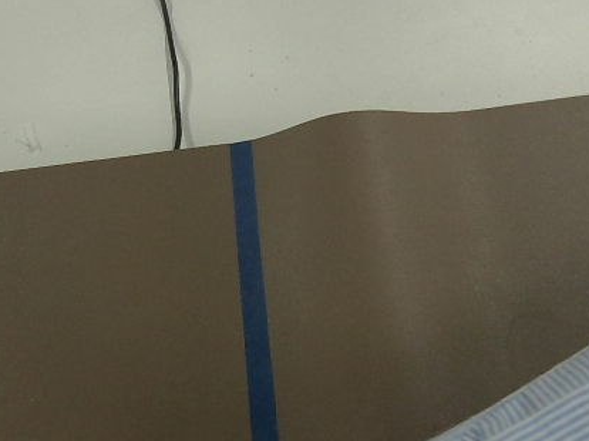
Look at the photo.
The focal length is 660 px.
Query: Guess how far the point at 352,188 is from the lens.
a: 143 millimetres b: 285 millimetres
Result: b
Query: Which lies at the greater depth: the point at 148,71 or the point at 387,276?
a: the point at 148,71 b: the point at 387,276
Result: a
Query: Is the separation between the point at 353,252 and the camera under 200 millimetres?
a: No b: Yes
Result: a
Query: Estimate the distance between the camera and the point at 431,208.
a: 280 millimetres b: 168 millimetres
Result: a
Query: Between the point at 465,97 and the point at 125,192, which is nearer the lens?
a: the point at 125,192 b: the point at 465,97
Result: a
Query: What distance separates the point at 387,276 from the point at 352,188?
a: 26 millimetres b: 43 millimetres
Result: b
